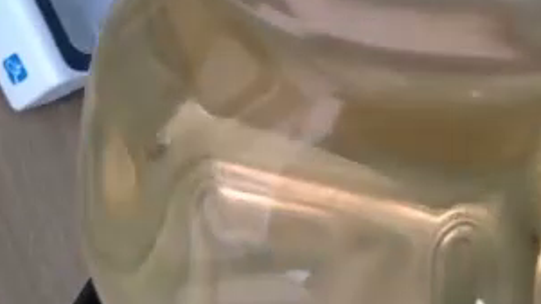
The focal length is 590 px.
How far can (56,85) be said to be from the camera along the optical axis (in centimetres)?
40.8

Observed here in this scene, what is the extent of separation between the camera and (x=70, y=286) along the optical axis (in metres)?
0.427

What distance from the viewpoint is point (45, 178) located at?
43.6cm

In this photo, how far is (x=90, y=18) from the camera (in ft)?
1.434

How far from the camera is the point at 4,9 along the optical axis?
40.8 cm

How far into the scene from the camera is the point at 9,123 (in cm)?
42.9
